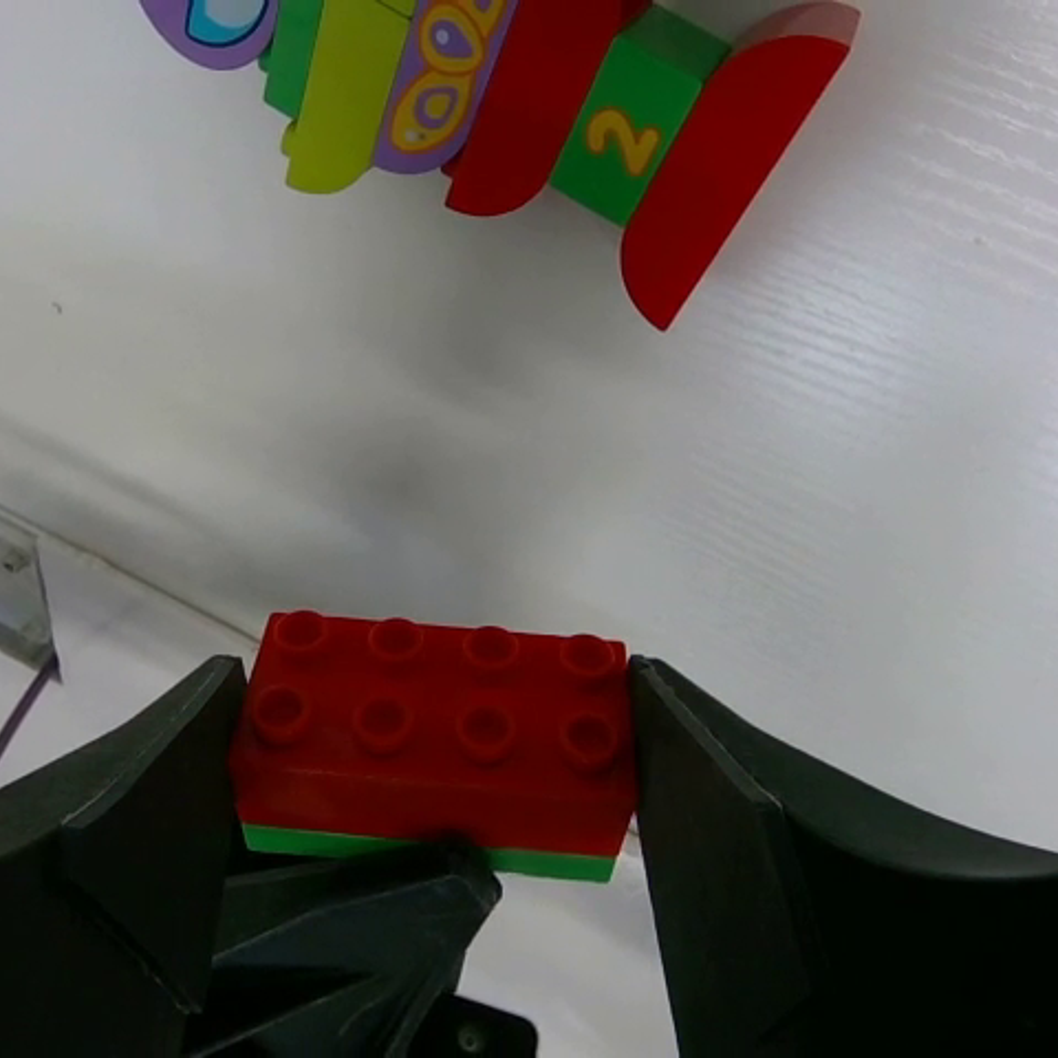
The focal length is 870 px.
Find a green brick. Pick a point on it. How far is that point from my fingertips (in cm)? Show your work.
Where the fingertips would meet: pixel (436, 666), depth ≈ 14.9 cm
Green brick: pixel (660, 65), depth ≈ 15.9 cm
Forward = object depth − fingertip depth = 15.9 − 14.9 = 1.0 cm
Right of the fingertips ≈ 4.1 cm
Down from the fingertips ≈ -10.9 cm
Total distance = √(forward² + right² + down²) = √(1.0² + 4.1² + (-10.9)²) = 11.7 cm
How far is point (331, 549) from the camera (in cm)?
33.4
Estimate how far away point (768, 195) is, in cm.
19.4
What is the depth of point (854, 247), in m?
0.194
